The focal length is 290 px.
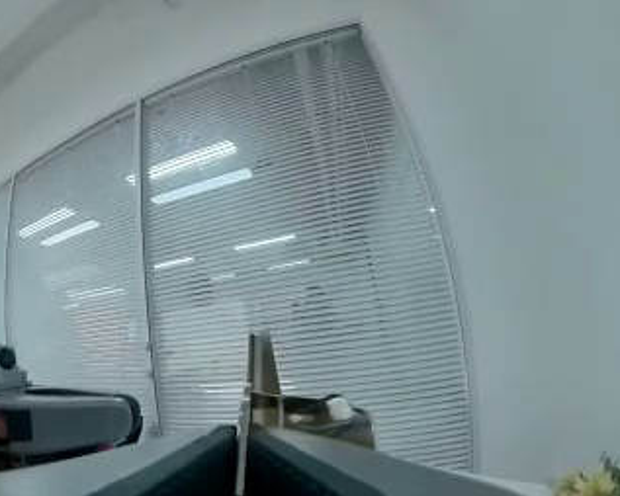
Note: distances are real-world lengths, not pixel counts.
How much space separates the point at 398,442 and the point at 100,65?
91.06 inches

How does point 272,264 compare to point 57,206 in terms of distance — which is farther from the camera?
point 57,206

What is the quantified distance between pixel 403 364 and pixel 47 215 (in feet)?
5.864

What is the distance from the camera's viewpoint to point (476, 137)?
3.186ft

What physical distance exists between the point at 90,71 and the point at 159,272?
1398 millimetres

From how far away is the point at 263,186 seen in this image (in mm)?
1052

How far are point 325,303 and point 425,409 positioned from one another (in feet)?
1.528

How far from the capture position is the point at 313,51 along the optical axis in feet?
3.782

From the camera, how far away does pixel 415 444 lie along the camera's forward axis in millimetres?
845

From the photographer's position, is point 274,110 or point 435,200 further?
point 274,110

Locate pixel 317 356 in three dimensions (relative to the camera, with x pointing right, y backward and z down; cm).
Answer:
(3.3, -91.8, 34.5)

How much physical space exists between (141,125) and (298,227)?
0.895m

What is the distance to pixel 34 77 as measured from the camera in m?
1.461

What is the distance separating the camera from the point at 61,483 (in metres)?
0.040

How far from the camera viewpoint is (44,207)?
3.951 feet

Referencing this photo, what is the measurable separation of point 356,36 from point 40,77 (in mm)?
2147

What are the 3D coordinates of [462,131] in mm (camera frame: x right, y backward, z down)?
(533, -988, -399)

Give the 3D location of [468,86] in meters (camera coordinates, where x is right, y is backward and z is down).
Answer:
(0.587, -0.997, -0.577)

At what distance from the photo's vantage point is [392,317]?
922mm

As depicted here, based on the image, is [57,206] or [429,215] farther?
[57,206]

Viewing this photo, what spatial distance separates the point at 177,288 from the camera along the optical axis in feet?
3.309
